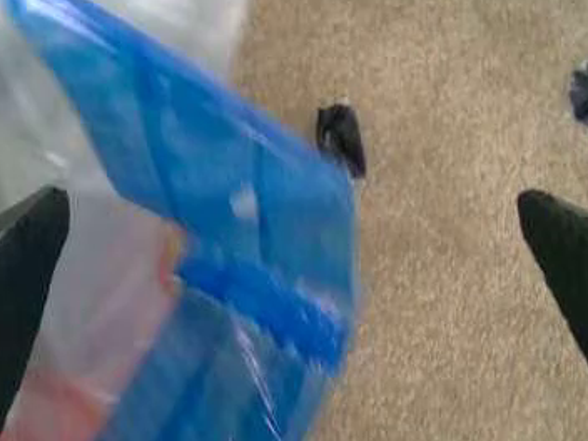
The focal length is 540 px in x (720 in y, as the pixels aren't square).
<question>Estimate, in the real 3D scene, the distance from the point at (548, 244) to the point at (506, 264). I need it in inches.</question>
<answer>~11.7 in</answer>
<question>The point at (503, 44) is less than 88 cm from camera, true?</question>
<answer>yes</answer>
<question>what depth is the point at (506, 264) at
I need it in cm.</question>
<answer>~40.3 cm</answer>
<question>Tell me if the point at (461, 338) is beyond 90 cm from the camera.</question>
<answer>no</answer>
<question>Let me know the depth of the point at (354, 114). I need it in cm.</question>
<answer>~45.0 cm</answer>
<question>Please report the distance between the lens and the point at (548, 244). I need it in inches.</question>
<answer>~4.8 in</answer>
